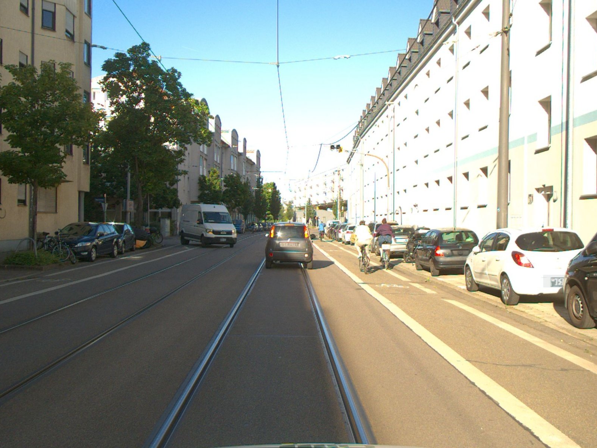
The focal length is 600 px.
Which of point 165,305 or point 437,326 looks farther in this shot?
point 165,305

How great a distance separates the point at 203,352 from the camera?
717cm

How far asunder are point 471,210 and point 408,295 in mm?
13890

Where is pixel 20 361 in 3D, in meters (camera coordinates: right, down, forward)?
(-3.05, 1.44, 6.60)

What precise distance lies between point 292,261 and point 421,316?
32.4 feet

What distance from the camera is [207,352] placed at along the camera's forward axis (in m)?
7.15

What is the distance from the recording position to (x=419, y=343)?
797 cm

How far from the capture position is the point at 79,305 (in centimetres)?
1098

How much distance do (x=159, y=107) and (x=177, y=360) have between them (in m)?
28.8

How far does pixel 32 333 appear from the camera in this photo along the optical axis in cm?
826

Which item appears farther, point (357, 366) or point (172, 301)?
point (172, 301)

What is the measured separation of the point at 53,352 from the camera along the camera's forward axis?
23.1 feet

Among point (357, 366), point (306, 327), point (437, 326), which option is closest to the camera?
point (357, 366)

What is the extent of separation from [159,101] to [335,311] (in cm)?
2612

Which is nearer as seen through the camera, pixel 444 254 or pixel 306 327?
pixel 306 327

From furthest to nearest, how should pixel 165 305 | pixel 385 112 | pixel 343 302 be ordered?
pixel 385 112, pixel 343 302, pixel 165 305

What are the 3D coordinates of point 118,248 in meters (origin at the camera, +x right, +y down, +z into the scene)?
(-8.20, 1.05, 27.41)

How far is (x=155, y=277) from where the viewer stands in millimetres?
16452

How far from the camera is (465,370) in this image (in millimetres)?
6615

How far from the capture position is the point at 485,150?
2465cm

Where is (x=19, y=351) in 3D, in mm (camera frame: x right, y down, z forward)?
(-3281, 1433, 7091)

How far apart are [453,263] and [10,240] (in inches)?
723

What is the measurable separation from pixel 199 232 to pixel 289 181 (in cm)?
4274
